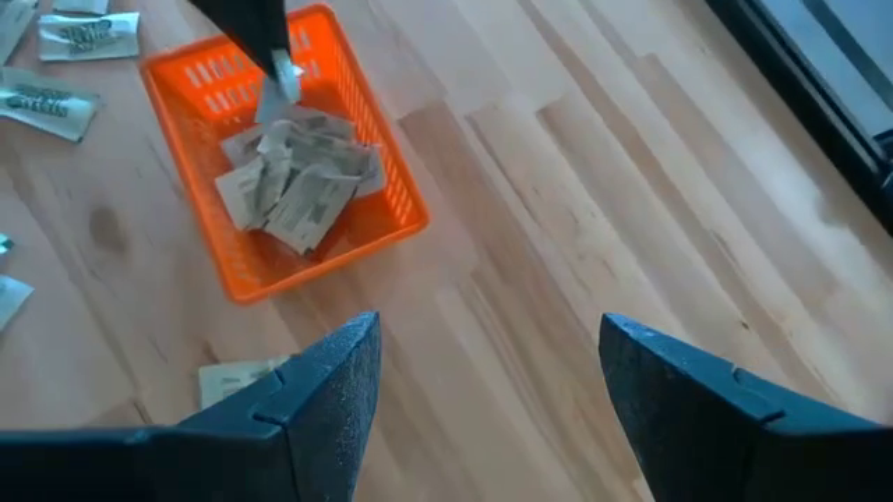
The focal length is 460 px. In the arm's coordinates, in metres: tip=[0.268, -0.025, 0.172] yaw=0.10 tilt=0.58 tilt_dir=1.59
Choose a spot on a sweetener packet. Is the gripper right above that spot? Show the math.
Sweetener packet: at (10, 36)
Going straight down, the gripper lands at: (453, 346)
Offset right in the picture ~ -0.297 m
Offset up in the picture ~ 0.199 m
Picture right, in the arm's axes = (cos(yaw), sin(yaw)) = (cos(0.10), sin(0.10)) = (0.995, 0.100)
Picture up, in the arm's axes = (-sin(yaw), cos(yaw)) = (-0.100, 0.995)
Move = offset right * picture right + offset up * picture up = -0.297 * (0.995, 0.100) + 0.199 * (-0.100, 0.995) = (-0.315, 0.168) m
New position = tip + move = (0.268, -0.025) + (-0.315, 0.168) = (-0.047, 0.143) m
Length of the move = sqrt((-0.315)**2 + 0.168**2) = 0.357 m
Lined up (within 0.02 m)? 0.357 >= 0.02, so no
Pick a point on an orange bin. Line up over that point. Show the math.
Orange bin: at (203, 77)
Going straight down, the gripper lands at: (453, 346)
Offset right in the picture ~ -0.155 m
Offset up in the picture ~ 0.157 m
Picture right, in the arm's axes = (cos(yaw), sin(yaw)) = (cos(0.10), sin(0.10)) = (0.995, 0.100)
Picture up, in the arm's axes = (-sin(yaw), cos(yaw)) = (-0.100, 0.995)
Move = offset right * picture right + offset up * picture up = -0.155 * (0.995, 0.100) + 0.157 * (-0.100, 0.995) = (-0.170, 0.141) m
New position = tip + move = (0.268, -0.025) + (-0.170, 0.141) = (0.098, 0.116) m
Length of the move = sqrt((-0.170)**2 + 0.141**2) = 0.221 m
Lined up to begin with (within 0.02 m)? 0.221 >= 0.02, so no
